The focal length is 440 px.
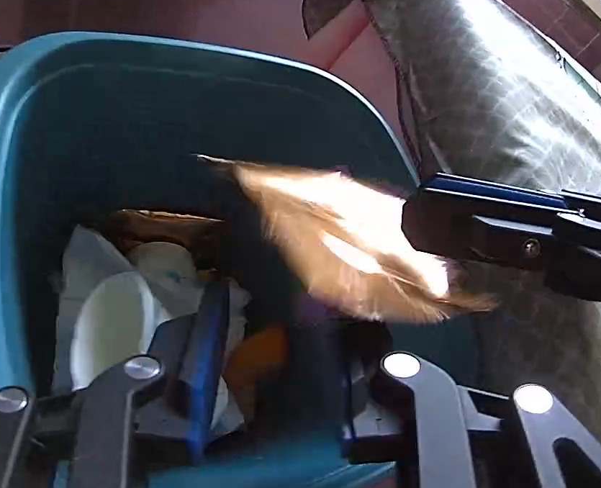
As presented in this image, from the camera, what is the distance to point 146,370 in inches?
3.04

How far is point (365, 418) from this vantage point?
7.8 centimetres

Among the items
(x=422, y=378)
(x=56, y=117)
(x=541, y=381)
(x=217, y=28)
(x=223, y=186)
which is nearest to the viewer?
(x=422, y=378)

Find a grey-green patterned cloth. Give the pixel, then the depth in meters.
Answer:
(497, 109), 0.199 meters

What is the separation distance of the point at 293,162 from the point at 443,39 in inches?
4.82

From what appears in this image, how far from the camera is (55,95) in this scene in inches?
6.22

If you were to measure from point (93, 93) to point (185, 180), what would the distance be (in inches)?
3.68

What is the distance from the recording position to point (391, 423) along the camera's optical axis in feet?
0.25

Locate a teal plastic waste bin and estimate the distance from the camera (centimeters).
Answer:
[1, 109], 12.4 centimeters

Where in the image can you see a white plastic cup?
(112,325)

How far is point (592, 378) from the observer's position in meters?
0.14

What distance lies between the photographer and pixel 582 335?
14.3cm

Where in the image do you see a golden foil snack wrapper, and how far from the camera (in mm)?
[339,253], 111 mm

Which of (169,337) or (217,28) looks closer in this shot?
(169,337)

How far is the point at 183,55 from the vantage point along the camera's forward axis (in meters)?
0.18

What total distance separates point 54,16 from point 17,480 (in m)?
0.47

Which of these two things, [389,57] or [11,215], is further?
[389,57]

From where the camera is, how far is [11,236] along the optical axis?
0.15 metres

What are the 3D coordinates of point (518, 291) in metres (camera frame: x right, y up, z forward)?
(0.086, -0.021, 0.160)

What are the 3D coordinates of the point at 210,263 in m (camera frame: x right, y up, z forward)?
(-0.063, -0.014, 0.308)

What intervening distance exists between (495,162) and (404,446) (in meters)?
0.15
